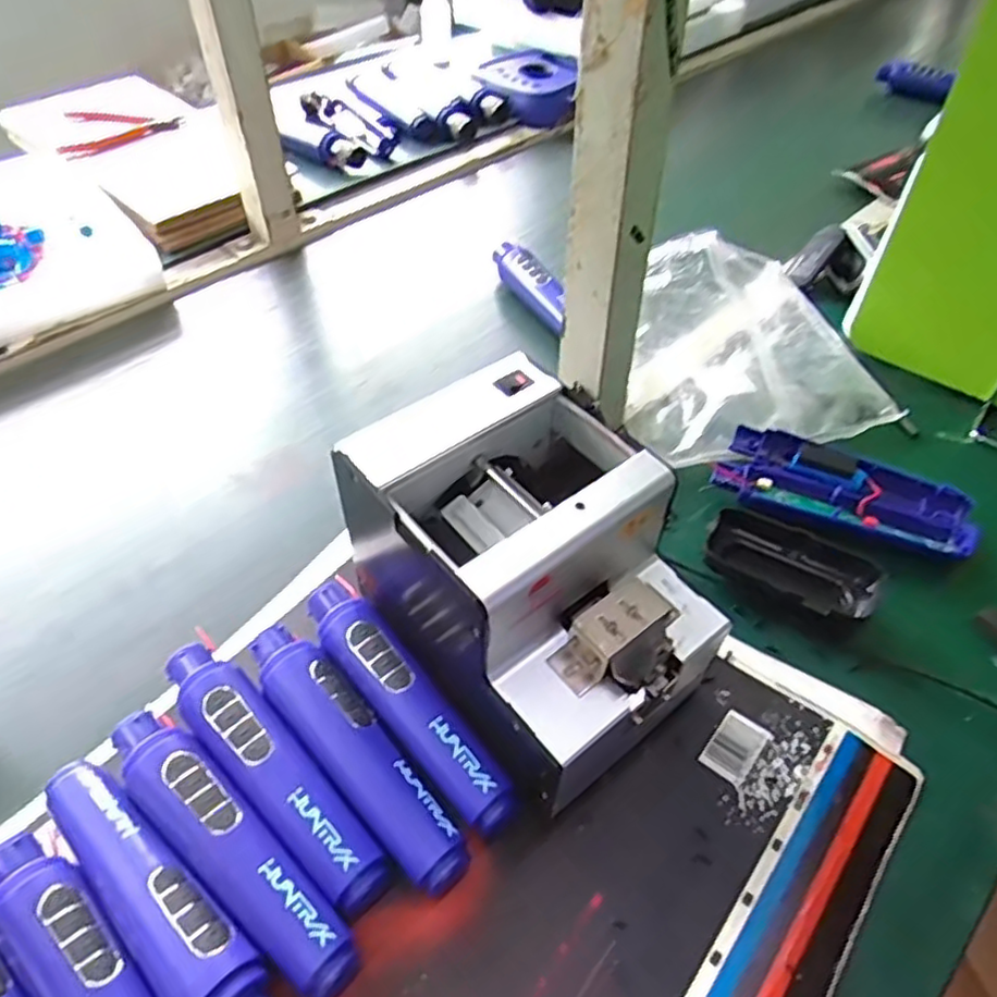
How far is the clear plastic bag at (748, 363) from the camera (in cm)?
60.3
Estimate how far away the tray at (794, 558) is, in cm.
49.1
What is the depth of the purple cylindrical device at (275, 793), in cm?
39.0
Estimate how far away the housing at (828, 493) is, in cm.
52.1
